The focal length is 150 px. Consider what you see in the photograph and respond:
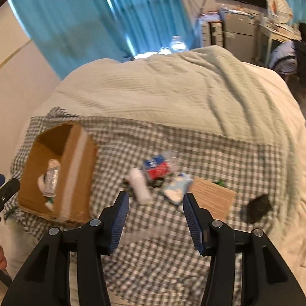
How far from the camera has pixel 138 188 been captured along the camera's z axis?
1.131ft

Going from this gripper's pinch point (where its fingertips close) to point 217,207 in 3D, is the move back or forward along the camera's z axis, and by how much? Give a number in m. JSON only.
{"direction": "forward", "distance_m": 0.145}

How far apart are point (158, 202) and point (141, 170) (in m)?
0.096

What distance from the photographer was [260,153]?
0.329m

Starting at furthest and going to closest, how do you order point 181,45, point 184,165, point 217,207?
point 181,45
point 184,165
point 217,207

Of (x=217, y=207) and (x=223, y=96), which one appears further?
(x=223, y=96)

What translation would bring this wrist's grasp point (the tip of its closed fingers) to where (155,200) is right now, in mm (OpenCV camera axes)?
(2, 79, 211)

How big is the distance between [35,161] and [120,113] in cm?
35.4

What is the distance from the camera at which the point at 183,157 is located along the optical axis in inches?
14.96

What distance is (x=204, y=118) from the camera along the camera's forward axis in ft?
1.340

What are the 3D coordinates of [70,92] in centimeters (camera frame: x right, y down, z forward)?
(-44.3, -31.8, 62.9)

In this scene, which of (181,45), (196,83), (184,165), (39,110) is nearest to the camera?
(184,165)

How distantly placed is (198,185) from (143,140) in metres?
0.203

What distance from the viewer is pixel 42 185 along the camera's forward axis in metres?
0.371

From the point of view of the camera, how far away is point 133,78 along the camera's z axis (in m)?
0.573

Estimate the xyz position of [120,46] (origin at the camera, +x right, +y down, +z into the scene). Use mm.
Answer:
(-500, -1603, 1715)

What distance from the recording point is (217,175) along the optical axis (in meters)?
0.340

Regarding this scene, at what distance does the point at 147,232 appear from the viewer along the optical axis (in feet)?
1.007

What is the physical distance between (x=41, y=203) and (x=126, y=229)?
30.8 cm

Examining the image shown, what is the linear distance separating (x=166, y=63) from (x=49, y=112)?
0.635m

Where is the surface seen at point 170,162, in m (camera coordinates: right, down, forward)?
(0.044, 0.025, 0.371)

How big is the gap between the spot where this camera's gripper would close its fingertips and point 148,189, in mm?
233

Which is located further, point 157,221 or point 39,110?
point 39,110

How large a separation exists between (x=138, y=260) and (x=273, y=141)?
500 mm

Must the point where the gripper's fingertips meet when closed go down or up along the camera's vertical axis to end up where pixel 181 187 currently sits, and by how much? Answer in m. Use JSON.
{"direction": "down", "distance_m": 0.046}

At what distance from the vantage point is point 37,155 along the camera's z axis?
389 millimetres

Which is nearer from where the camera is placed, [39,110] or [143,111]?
[143,111]
